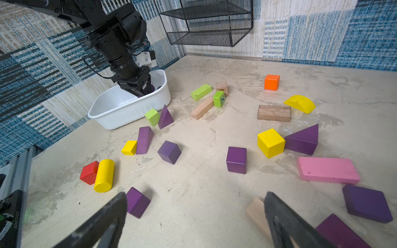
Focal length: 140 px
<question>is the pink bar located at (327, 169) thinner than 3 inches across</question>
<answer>Yes.</answer>
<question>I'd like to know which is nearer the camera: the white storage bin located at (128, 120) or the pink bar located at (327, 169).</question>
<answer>The pink bar is in front.</answer>
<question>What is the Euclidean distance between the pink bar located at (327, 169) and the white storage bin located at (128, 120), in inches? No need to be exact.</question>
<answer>~18 inches</answer>
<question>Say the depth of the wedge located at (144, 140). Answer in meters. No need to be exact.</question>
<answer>Around 0.34 meters.</answer>
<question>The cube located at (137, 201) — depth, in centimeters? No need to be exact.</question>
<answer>Maybe 22 centimeters.</answer>
